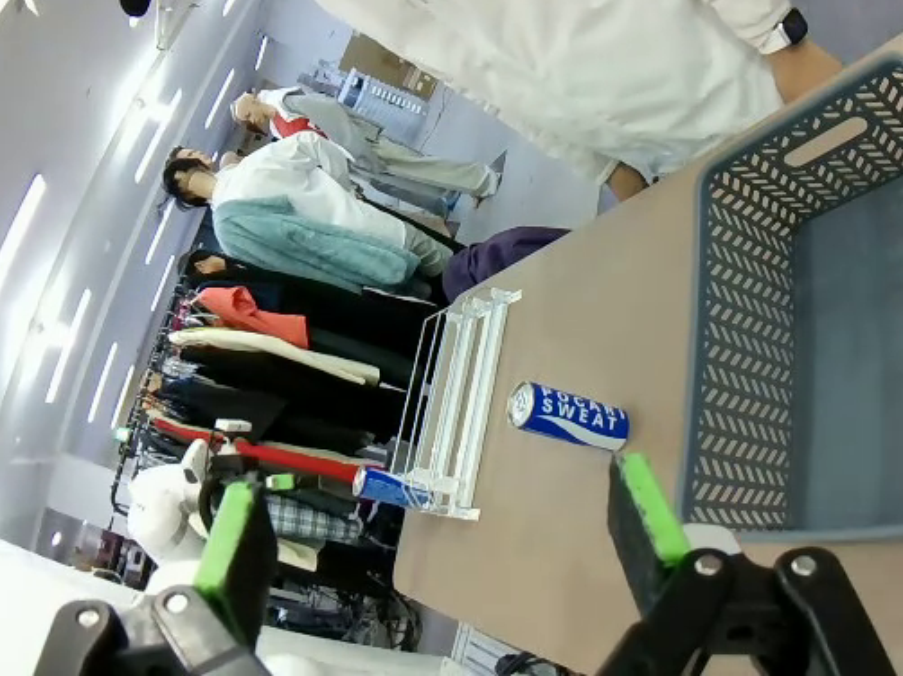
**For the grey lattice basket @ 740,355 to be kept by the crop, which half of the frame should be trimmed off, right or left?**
Left.

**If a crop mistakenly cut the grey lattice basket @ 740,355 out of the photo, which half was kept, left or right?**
Left.

